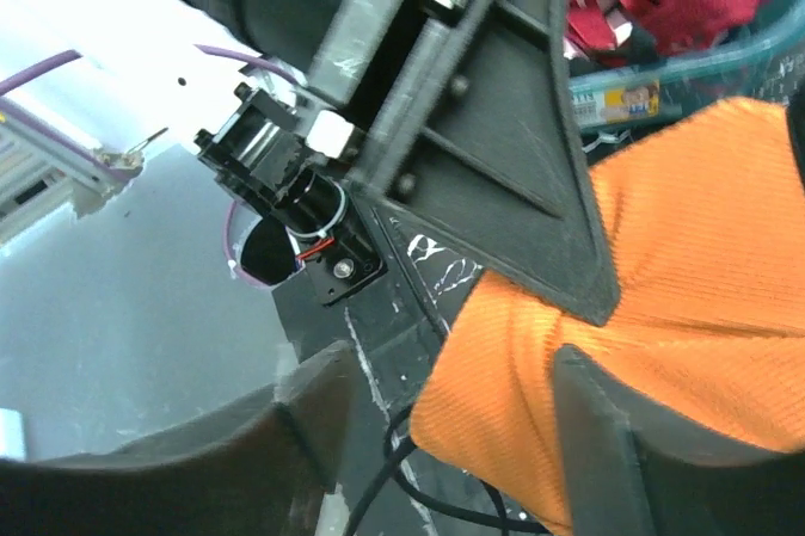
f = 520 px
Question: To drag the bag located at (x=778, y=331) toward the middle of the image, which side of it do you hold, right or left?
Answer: Left.

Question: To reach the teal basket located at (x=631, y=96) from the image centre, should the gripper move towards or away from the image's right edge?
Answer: Towards.

